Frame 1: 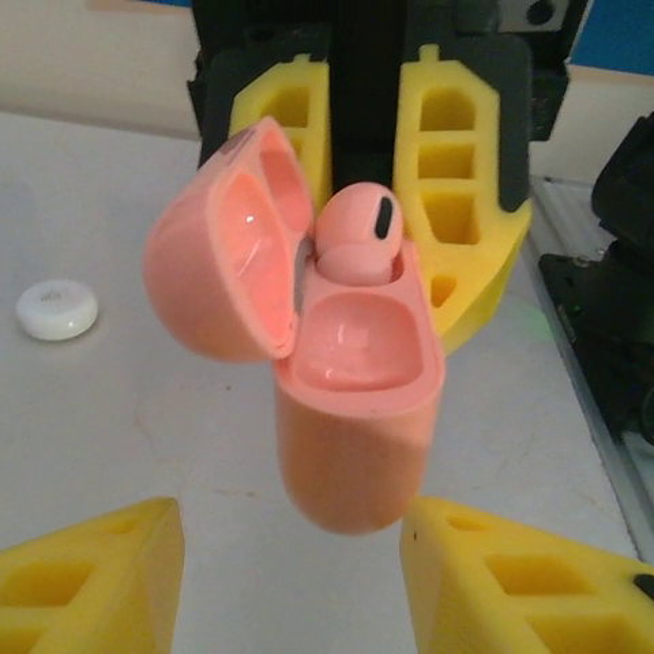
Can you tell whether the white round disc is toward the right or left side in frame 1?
left
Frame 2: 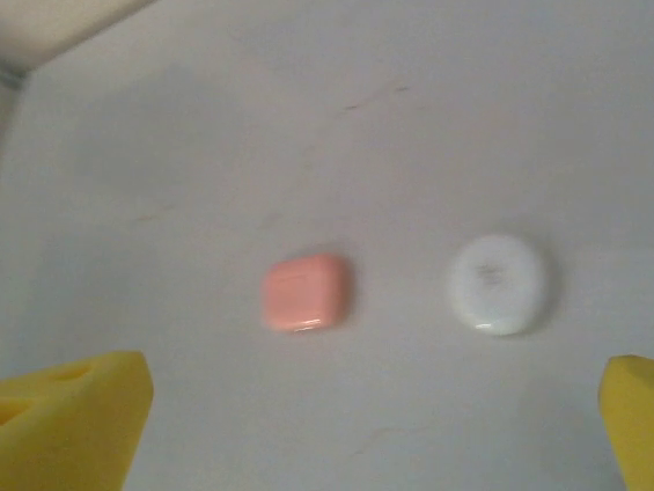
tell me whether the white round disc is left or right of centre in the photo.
right
